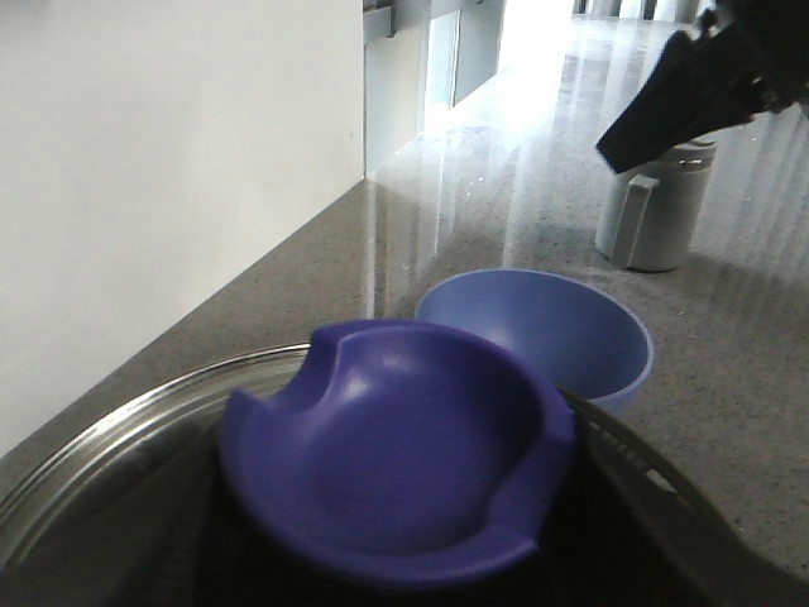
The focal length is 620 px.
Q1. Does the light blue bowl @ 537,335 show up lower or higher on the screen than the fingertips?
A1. In the picture, the light blue bowl @ 537,335 appears higher than the fingertips.

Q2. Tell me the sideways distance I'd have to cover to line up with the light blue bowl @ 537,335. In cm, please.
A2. Looks like 10.3cm right.

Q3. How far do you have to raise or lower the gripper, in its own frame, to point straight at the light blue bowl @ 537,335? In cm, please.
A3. The gripper should go 13.0cm down.

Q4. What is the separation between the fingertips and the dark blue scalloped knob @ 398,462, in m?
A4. 0.014m.

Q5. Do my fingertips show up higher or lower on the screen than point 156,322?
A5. The fingertips are lower in the camera image.

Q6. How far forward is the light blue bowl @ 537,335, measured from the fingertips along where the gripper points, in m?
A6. Still 0.319m.

